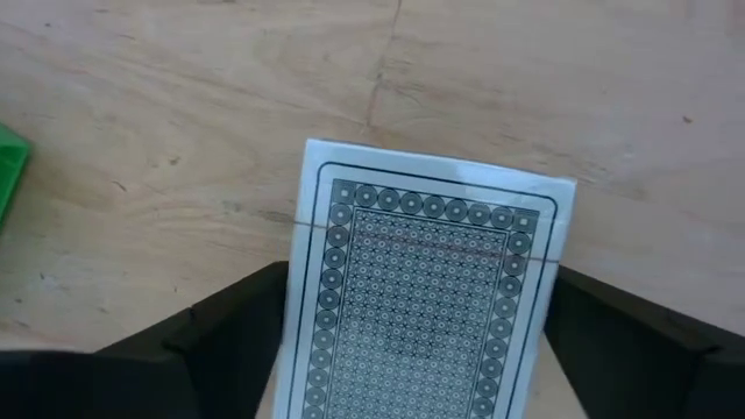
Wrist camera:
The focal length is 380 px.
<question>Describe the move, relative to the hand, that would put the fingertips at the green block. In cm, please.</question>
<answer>11.6 centimetres to the left / 3.5 centimetres up / 1.3 centimetres forward</answer>
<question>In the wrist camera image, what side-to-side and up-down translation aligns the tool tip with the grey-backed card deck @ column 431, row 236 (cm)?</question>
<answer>0.4 centimetres to the right / 1.7 centimetres up</answer>
